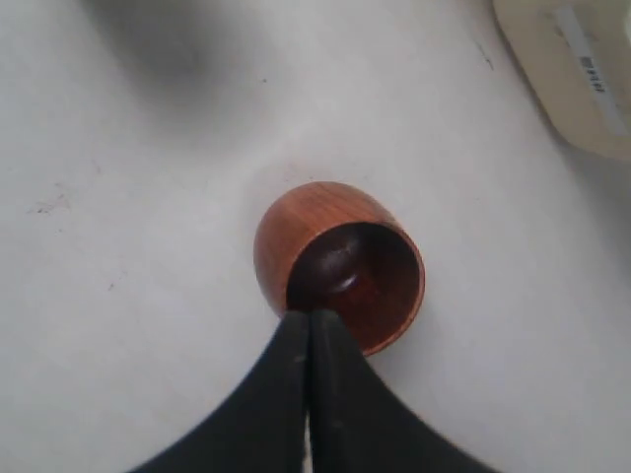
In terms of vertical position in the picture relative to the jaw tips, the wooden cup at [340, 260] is further up.
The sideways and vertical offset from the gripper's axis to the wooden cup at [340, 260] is 1.7 cm right and 4.5 cm down.
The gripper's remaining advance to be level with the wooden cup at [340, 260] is 14.0 cm.
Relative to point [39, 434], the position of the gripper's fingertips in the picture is higher.
